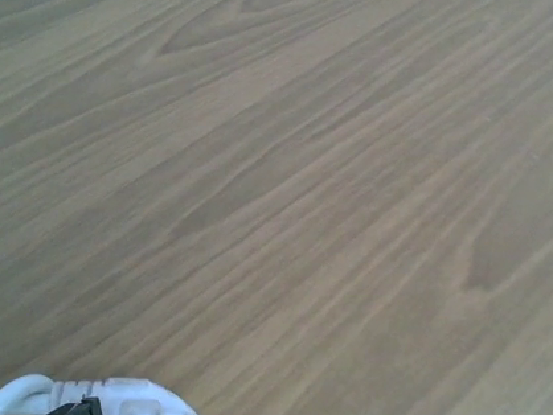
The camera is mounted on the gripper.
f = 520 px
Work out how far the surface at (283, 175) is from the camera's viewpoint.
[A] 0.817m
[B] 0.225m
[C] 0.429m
[B]
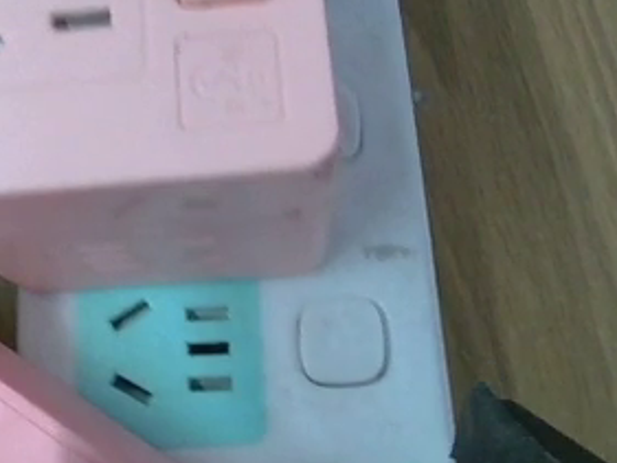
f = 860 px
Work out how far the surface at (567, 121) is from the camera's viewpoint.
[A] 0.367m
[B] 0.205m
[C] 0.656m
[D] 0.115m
[B]
